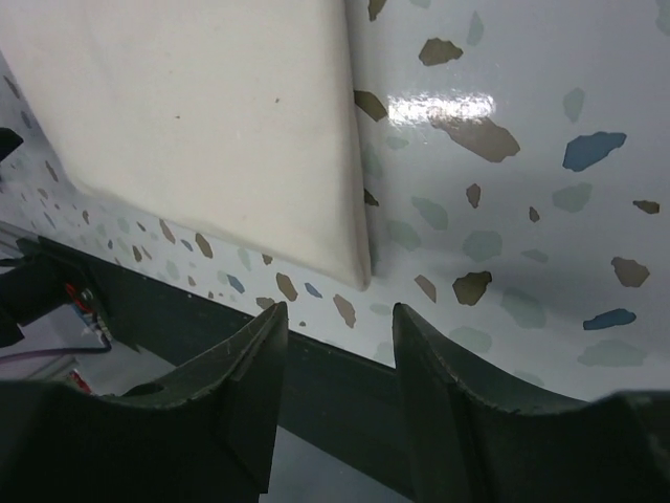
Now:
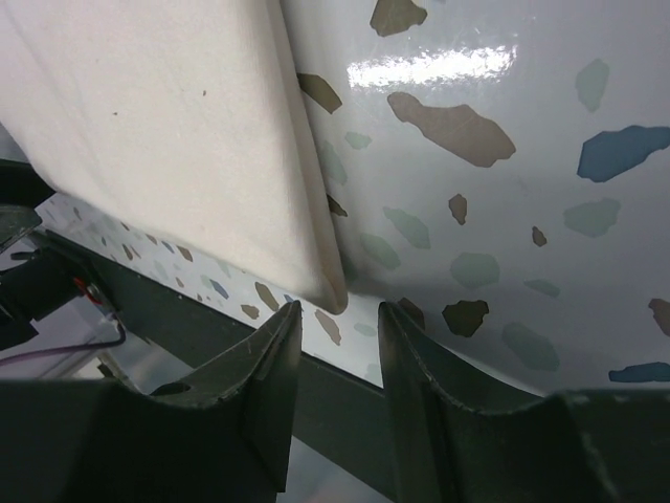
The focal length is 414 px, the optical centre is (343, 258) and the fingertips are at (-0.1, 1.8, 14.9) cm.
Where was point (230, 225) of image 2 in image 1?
[275, 213]
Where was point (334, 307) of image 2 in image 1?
[360, 285]
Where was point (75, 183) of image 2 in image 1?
[111, 182]
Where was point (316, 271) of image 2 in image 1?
[351, 249]
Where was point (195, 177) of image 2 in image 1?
[248, 172]
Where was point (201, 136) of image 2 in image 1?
[263, 136]
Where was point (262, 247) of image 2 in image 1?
[303, 233]
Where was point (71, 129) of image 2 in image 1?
[119, 132]
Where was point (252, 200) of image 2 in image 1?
[302, 190]
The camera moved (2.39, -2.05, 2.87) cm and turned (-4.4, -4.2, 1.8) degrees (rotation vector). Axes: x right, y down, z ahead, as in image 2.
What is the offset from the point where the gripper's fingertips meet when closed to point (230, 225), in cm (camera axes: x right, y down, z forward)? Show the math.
Same point in image 1: (275, 213)
Lens distortion: small
Without the rotation = (275, 213) rotated by (4.4, 4.2, -1.8) degrees = (303, 183)
Disparity in x = 303 - 230 = 73 px
Pixels from centre = 303 - 343 = -40 px
Depth = (focal length * move right - pixels from centre * move ahead) / disparity = (414 * 2.39 - (-40) * 2.87) / 73 = (989.46 - (-114.8)) / 73 = 1104.26 / 73 = 15.1 cm
Right of the camera = (x - centre x) * depth / focal length = (230 - 343) * 15.1 / 414 = -4.1 cm
Down from the camera = (y - centre y) * depth / focal length = (225 - 258) * 15.1 / 414 = -1.2 cm
From the fingertips = (right, down, depth) - fingertips = (-4.1, -1.2, 15.1) - (-0.1, 1.8, 14.9) = (-4.0, -3.0, 0.2) cm
If I closed now, would that point be between the fingertips? no
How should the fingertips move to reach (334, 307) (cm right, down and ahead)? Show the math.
Same point in image 1: (360, 285)
Lens distortion: small
Without the rotation = (360, 285) rotated by (4.4, 4.2, -1.8) degrees = (391, 252)
Disparity in x = 391 - 334 = 57 px
Pixels from centre = 391 - 343 = 48 px
Depth = (focal length * move right - pixels from centre * move ahead) / disparity = (414 * 2.39 - 48 * 2.87) / 57 = (989.46 - 137.76) / 57 = 851.7 / 57 = 14.9 cm
Right of the camera = (x - centre x) * depth / focal length = (334 - 343) * 14.9 / 414 = -0.3 cm
Down from the camera = (y - centre y) * depth / focal length = (307 - 258) * 14.9 / 414 = 1.8 cm
From the fingertips = (right, down, depth) - fingertips = (-0.3, 1.8, 14.9) - (-0.1, 1.8, 14.9) = (-0.2, 0.0, 0.0) cm
If I closed now, would that point be between the fingertips? yes
